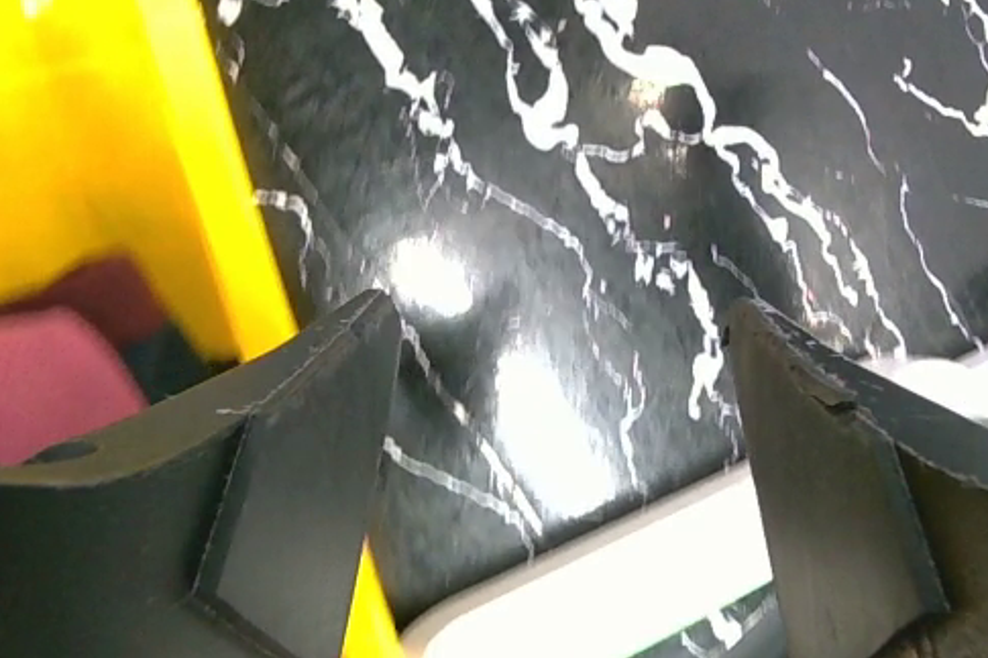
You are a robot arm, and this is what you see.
Query: The yellow bin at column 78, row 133, relative to the gripper: left side or right side?
Result: left
Query: Looking down the gripper's axis, how far ahead of the tips is the yellow bin? A rough figure will do.
Result: around 8 cm
